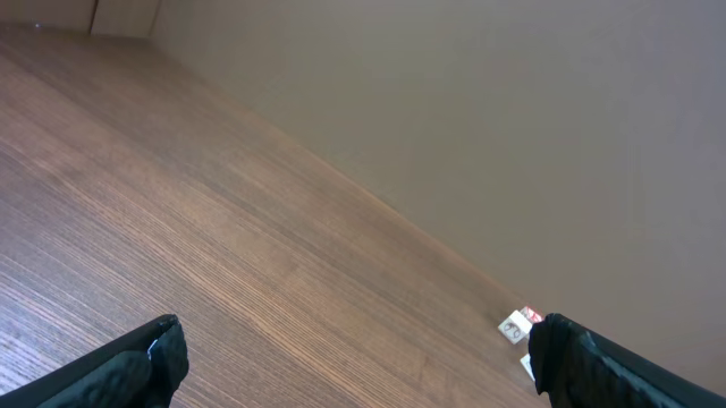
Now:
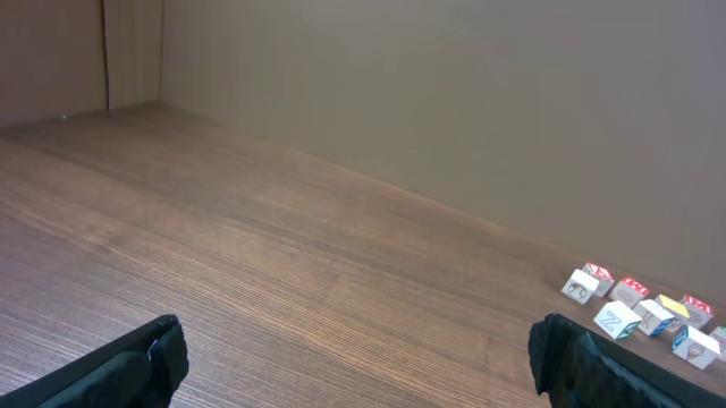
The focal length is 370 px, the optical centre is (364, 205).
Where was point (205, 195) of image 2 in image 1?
[178, 151]
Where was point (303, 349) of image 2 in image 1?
[248, 331]
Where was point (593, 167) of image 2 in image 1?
[552, 220]
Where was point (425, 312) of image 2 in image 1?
[373, 320]
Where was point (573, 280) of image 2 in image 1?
[510, 320]
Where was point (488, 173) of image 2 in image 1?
[457, 202]
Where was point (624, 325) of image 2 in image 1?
hidden
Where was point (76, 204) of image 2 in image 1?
[33, 124]
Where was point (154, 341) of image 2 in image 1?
on the gripper
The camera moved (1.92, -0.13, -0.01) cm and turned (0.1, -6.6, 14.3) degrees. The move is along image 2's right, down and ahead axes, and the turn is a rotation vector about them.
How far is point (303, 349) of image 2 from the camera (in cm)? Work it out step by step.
Same point in image 1: (248, 331)
Lens distortion: small
Without the rotation = (248, 331) rotated by (-0.1, 6.6, -14.3) degrees = (326, 348)
Shift in x = 326 - 303 = 23 px
Pixels from centre = 326 - 364 = -38 px
Depth = (focal length · move right - pixels from centre · move ahead) / shift = (370 · 1.92 - (-38) · (-0.01)) / 23 = (710.4 - 0.38) / 23 = 710.02 / 23 = 30.9 cm
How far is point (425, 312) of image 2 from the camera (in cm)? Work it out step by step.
Same point in image 1: (373, 320)
Lens distortion: small
Without the rotation = (373, 320) rotated by (-0.1, 6.6, -14.3) degrees = (444, 311)
Shift in x = 444 - 425 = 19 px
Pixels from centre = 444 - 364 = 80 px
Depth = (focal length · move right - pixels from centre · move ahead) / shift = (370 · 1.92 - 80 · (-0.01)) / 19 = (710.4 - (-0.8)) / 19 = 711.2 / 19 = 37.4 cm
